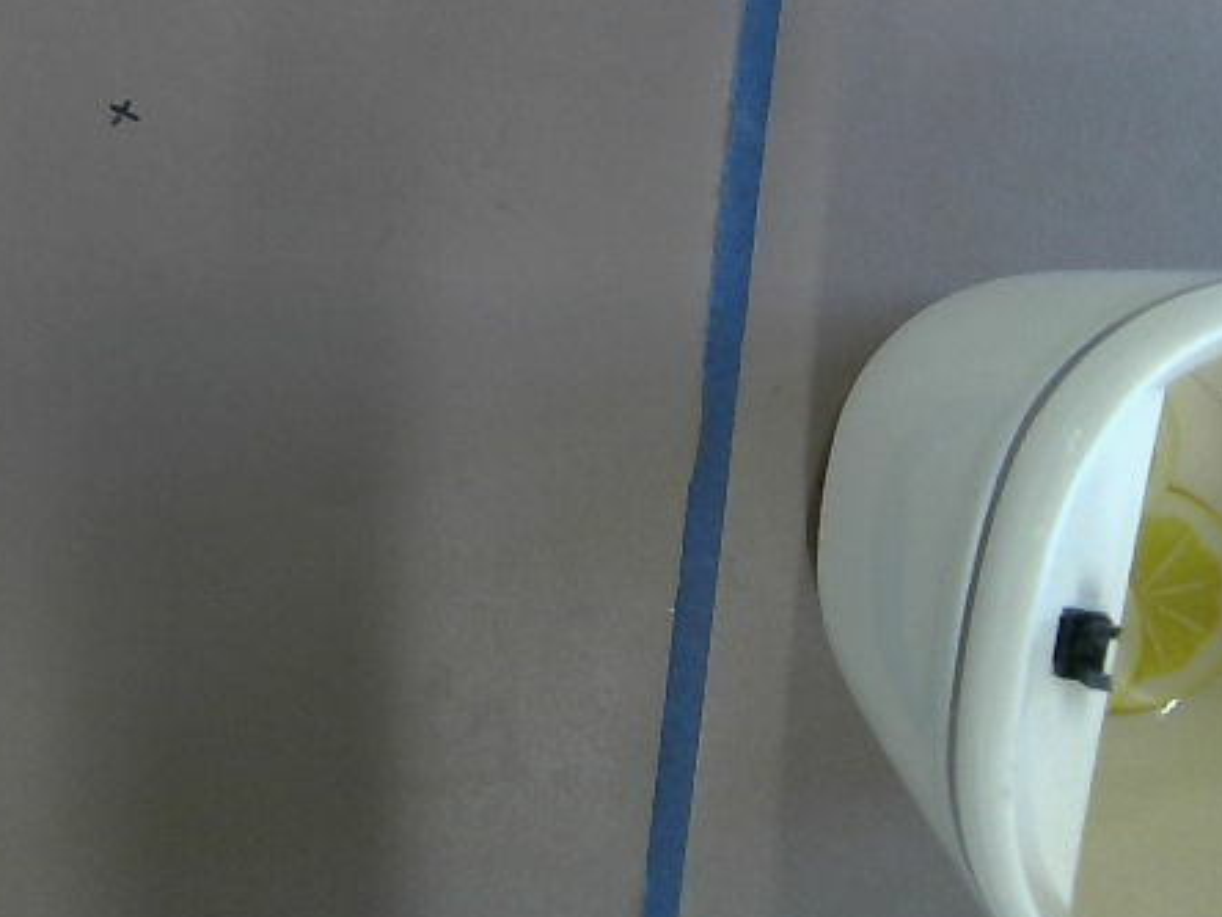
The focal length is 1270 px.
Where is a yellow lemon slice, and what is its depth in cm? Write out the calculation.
Pixel: (1190, 576)
Opposite edges: (1169, 704), (1205, 504)
Apparent size = √((1205 − 1169)² + (704 − 504)²) = 203 px
True size ≈ 5.3 cm
Distance = focal length × true size / apparent size = 1270 × 5.3 / 203 = 33.2 cm
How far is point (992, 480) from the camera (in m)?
0.213
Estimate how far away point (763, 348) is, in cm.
34.0
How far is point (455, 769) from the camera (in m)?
0.347
